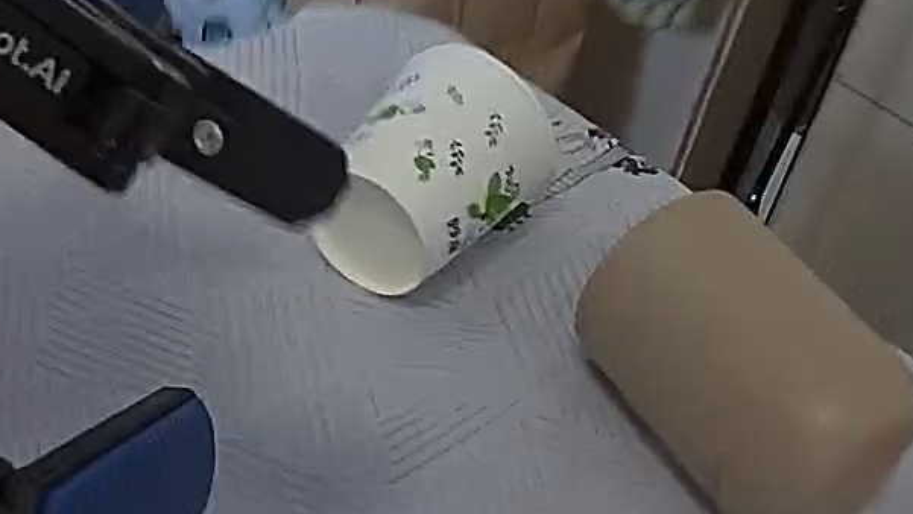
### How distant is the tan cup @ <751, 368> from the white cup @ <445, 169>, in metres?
0.128 metres

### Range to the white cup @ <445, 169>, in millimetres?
396 millimetres

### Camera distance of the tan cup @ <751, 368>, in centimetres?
34.2 centimetres

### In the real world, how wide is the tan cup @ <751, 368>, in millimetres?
77 millimetres

